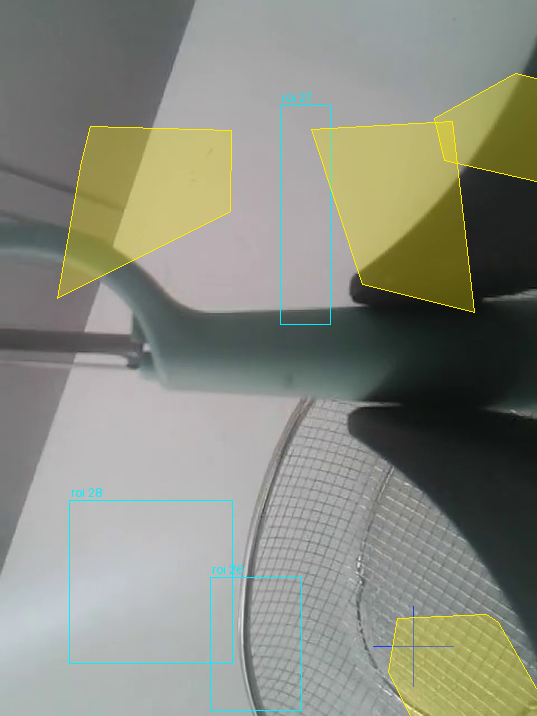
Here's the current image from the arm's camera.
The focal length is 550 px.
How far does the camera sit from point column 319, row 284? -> 37.1 centimeters
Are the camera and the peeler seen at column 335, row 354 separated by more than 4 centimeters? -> yep
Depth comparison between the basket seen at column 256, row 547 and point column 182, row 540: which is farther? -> point column 182, row 540
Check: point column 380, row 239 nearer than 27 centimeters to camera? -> nope
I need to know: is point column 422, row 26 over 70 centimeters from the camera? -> nope
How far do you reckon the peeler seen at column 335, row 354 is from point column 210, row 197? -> 35.1 centimeters
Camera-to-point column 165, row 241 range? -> 45.5 centimeters
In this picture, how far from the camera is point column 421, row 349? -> 10.0 centimeters
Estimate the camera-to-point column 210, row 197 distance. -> 42.8 centimeters
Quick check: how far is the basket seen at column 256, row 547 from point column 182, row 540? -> 12.6 centimeters
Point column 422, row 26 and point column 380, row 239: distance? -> 12.9 centimeters
